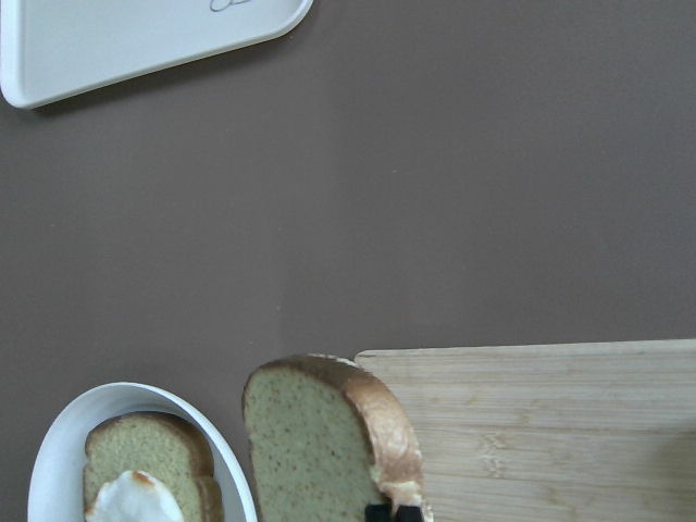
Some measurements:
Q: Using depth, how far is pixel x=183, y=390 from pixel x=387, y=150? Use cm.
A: 21.7 cm
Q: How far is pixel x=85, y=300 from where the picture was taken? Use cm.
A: 39.7 cm
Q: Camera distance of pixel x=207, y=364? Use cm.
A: 34.6 cm
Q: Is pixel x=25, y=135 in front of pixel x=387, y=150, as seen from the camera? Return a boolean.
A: False
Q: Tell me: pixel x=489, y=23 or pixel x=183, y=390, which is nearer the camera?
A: Pixel x=489, y=23
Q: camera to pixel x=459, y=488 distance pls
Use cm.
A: 26.0 cm
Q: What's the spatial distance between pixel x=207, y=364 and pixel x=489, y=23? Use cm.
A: 27.8 cm
